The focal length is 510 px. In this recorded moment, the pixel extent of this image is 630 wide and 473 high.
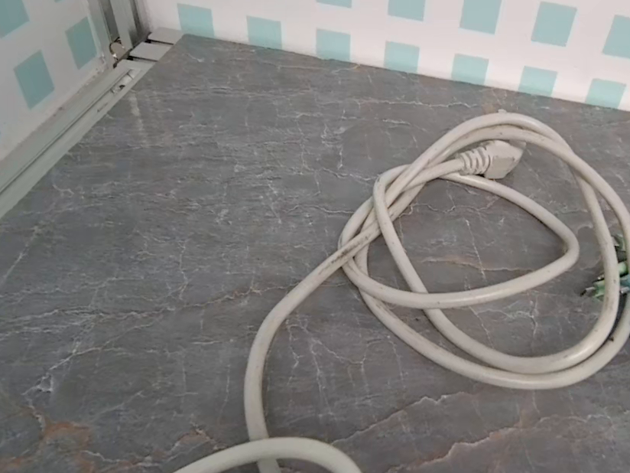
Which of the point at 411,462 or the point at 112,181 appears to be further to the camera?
the point at 112,181

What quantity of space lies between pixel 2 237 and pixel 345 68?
24.3 centimetres

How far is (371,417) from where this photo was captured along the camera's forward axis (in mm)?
206

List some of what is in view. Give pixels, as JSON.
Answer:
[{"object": "white cord", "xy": [468, 277]}]

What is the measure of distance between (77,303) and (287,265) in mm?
92

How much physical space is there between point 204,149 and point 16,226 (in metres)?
0.101

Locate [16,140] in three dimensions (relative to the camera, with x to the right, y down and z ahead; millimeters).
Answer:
(-202, -63, 415)

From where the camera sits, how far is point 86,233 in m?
0.284

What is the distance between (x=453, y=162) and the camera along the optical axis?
11.49 inches

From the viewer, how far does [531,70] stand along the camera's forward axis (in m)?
0.414

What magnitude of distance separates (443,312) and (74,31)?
374mm

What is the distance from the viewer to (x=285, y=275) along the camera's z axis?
260 millimetres

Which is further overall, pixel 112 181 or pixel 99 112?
pixel 99 112

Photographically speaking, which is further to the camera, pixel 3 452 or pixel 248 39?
pixel 248 39

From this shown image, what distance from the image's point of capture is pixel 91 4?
1.509 feet

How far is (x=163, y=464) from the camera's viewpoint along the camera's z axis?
200 millimetres

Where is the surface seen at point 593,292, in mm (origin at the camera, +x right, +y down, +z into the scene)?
(144, 27, 240)

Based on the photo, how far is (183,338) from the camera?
0.779ft
